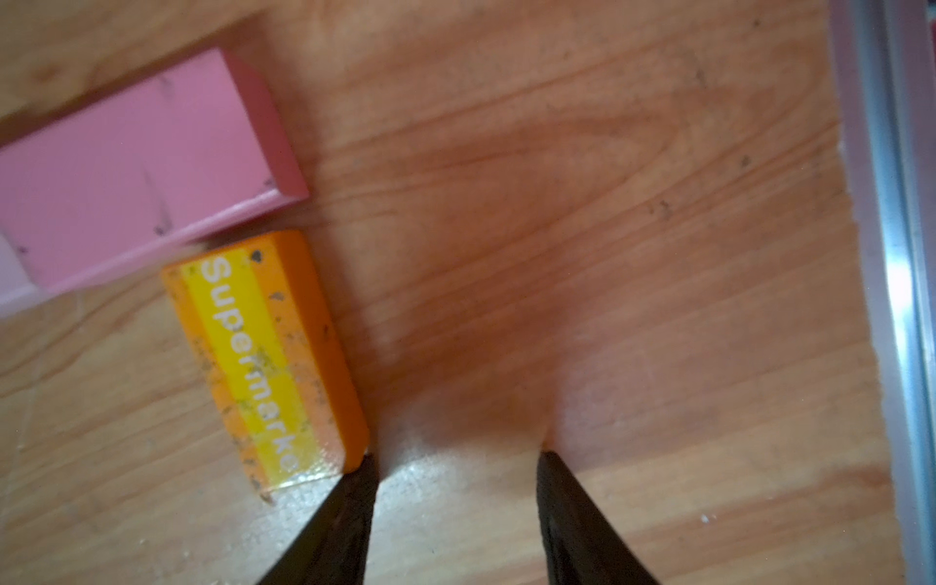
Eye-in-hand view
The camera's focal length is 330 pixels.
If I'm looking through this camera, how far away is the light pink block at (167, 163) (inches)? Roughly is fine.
approximately 3 inches
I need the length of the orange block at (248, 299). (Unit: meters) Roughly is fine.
approximately 0.06 meters
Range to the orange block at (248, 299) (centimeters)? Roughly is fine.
approximately 8 centimeters
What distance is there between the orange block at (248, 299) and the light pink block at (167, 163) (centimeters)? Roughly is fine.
approximately 3 centimeters
